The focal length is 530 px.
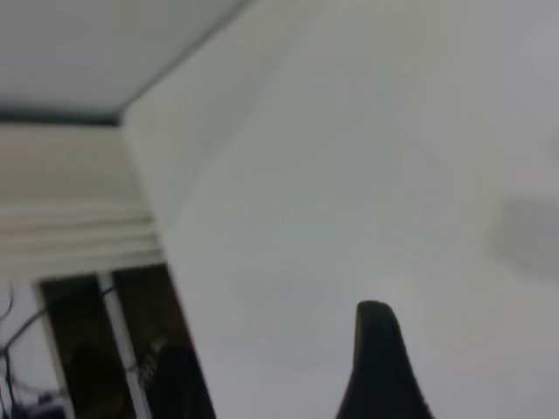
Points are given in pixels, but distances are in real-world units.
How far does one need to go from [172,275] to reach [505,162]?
16.31 inches

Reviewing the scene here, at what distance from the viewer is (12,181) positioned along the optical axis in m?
0.567

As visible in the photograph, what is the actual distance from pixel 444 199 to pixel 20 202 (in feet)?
1.403

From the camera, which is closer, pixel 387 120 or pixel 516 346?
pixel 516 346

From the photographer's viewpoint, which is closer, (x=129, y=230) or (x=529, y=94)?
(x=529, y=94)

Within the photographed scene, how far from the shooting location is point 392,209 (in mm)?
501

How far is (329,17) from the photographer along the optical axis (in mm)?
519

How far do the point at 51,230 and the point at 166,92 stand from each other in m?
0.207

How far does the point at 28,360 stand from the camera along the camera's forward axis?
37.12 inches

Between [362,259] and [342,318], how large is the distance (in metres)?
0.413

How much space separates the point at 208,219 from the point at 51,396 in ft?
1.690

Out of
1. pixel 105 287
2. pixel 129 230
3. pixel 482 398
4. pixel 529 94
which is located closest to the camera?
pixel 529 94

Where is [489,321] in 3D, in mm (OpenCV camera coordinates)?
(174, 91, 461)

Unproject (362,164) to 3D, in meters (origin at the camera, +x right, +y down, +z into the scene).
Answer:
(0.074, -0.050, 0.514)

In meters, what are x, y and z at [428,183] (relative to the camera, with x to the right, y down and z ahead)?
(0.128, -0.029, 0.480)

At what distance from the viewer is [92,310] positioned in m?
1.050

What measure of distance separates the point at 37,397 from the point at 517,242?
84.7 centimetres

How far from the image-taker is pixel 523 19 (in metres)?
0.424

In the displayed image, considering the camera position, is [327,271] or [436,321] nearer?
[436,321]

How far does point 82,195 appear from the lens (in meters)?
0.622

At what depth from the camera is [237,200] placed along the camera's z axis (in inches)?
23.83

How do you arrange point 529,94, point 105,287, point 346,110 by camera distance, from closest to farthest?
point 529,94
point 346,110
point 105,287

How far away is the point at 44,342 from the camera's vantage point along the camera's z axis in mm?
912
